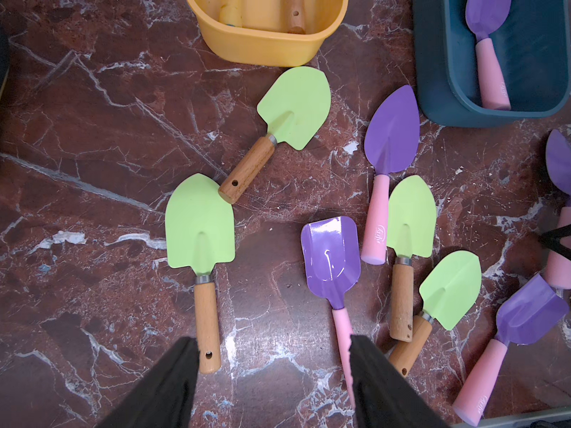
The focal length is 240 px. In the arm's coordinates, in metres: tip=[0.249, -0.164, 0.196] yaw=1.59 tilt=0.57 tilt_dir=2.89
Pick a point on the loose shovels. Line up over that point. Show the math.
Loose shovels: at (199, 227)
Where the gripper would land: (244, 271)
Offset right in the picture ≈ -0.052 m
Offset up in the picture ≈ 0.049 m
Picture right, in the arm's axes = (cos(yaw), sin(yaw)) = (cos(1.59), sin(1.59)) = (-0.019, 1.000)
Picture up, in the arm's axes = (-sin(yaw), cos(yaw)) = (-1.000, -0.019)
Move = offset right × picture right + offset up × picture up = -0.052 × (-0.019, 1.000) + 0.049 × (-1.000, -0.019) = (-0.048, -0.053) m
New position = tip + move = (0.249, -0.164) + (-0.048, -0.053) = (0.201, -0.217) m
Length of the move = √((-0.048)² + (-0.053)²) = 0.072 m
Already lined up (within 0.02 m)? 0.072 ≥ 0.02, so no
